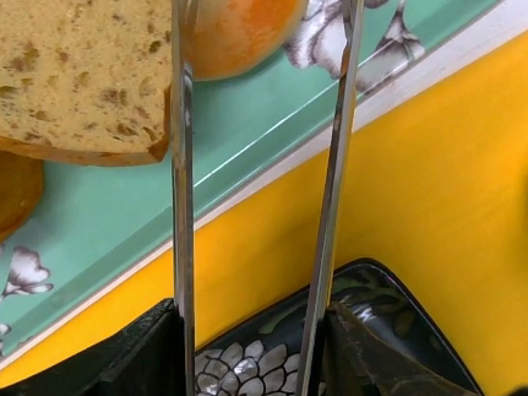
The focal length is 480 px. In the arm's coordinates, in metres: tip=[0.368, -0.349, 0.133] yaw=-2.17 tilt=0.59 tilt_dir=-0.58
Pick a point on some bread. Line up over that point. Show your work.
Bread: pixel (251, 7)
Spot straight below the gripper: (263, 228)
Gap right in the picture ~ -0.003 m
Gap up in the picture ~ 0.098 m
Picture right, in the arm's axes = (cos(yaw), sin(yaw)) = (cos(-2.17), sin(-2.17)) = (-0.564, -0.826)
Picture up, in the arm's axes = (-sin(yaw), cos(yaw)) = (0.826, -0.564)
Move = gap right * picture right + gap up * picture up = -0.003 * (-0.564, -0.826) + 0.098 * (0.826, -0.564) = (0.083, -0.053) m
Target = tip + move = (0.368, -0.349) + (0.083, -0.053) = (0.451, -0.402) m
Distance to move = sqrt(0.083**2 + (-0.053)**2) = 0.098 m
Already lined up (within 0.02 m)? 0.098 >= 0.02, so no
